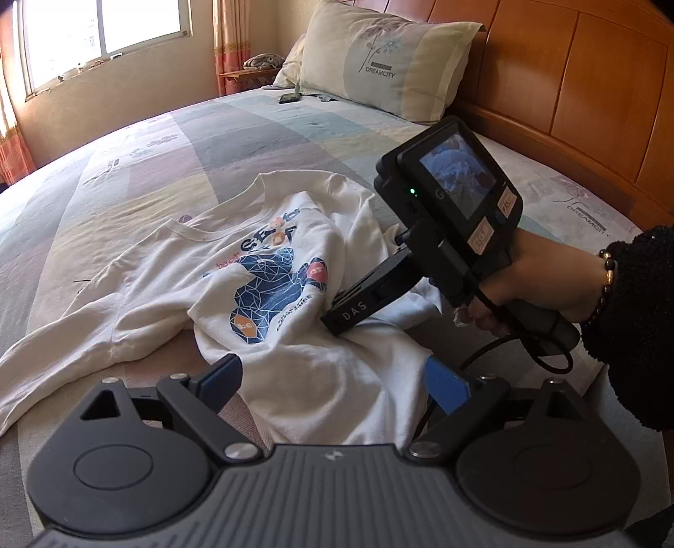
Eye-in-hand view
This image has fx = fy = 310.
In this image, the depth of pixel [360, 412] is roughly 176 millimetres.
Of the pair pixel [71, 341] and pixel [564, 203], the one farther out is pixel [564, 203].
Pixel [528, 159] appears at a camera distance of 626 millimetres.
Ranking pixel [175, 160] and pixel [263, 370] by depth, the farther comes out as pixel [175, 160].
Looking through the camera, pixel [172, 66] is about 1659 millimetres away.
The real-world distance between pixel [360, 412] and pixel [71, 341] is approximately 321 millimetres.
